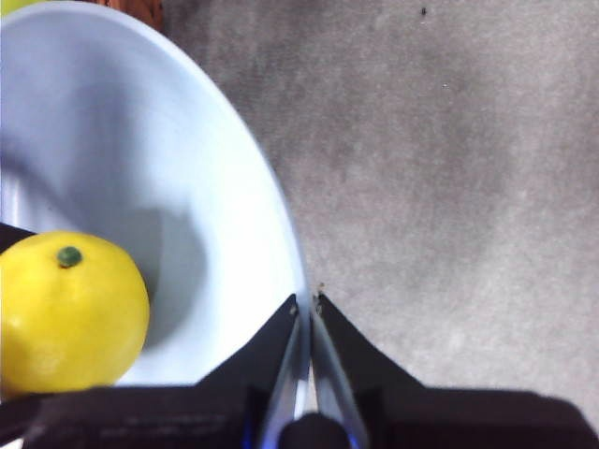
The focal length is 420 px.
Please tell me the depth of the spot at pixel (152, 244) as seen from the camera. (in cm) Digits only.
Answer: 18
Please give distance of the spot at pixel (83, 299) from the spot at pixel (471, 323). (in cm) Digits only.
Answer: 18
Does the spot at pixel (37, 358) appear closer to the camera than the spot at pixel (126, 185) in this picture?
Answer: Yes
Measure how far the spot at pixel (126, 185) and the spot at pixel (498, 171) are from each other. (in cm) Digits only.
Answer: 17
